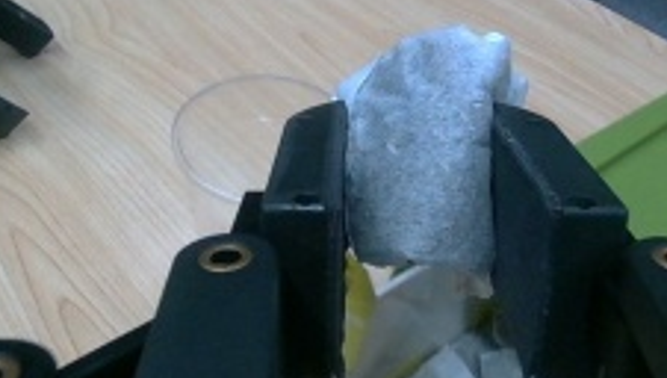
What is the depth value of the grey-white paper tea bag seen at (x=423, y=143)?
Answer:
9.8 cm
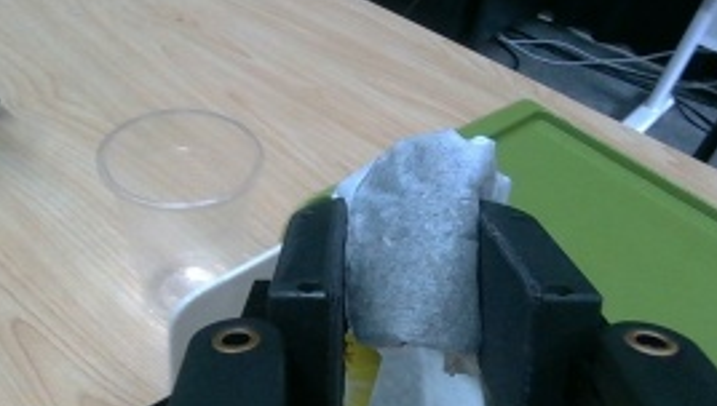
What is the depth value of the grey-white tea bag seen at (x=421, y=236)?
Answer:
9.8 cm
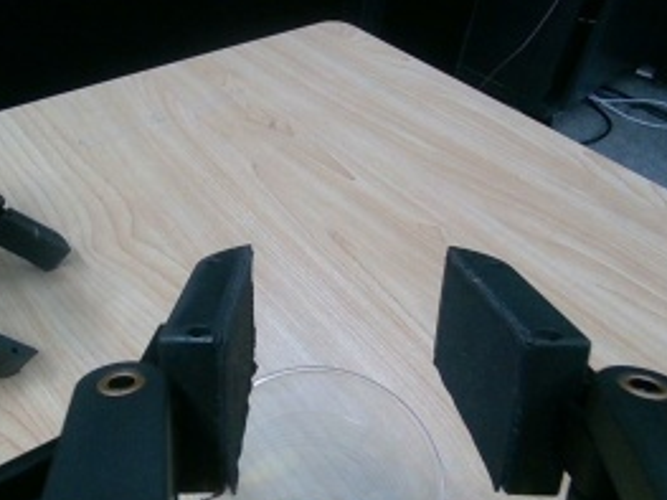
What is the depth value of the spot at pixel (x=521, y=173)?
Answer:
44.4 cm
